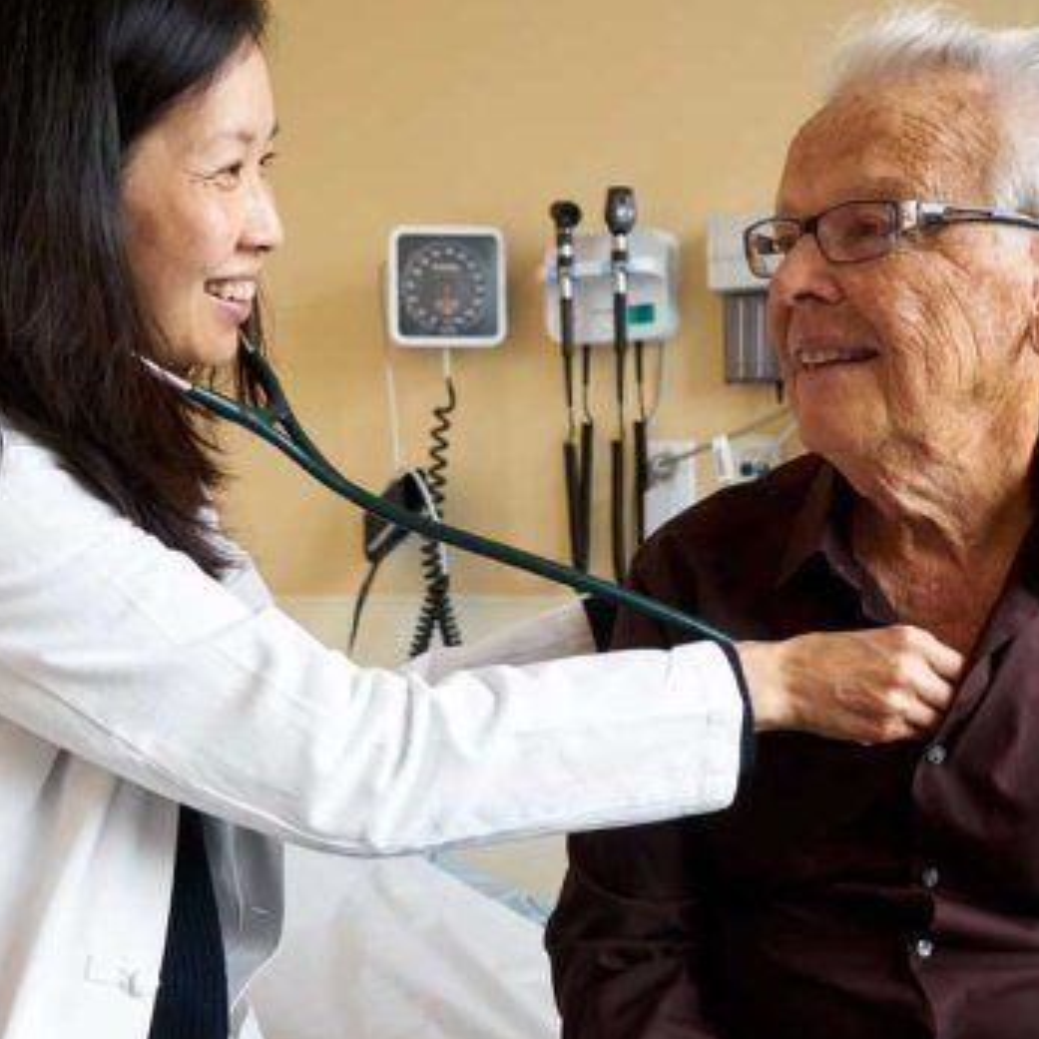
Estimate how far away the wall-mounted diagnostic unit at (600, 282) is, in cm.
227.0
